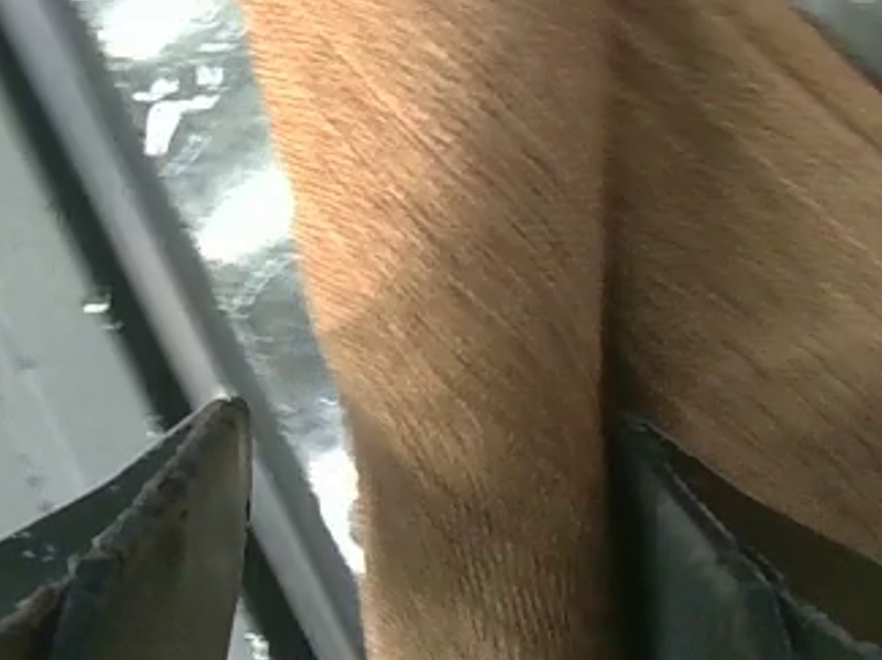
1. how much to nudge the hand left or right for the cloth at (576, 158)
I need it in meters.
0.017 to the right
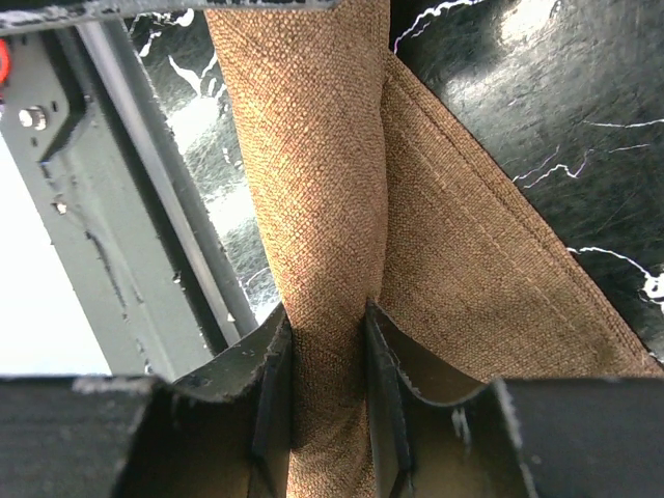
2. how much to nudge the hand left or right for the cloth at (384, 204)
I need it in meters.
0.016 to the right
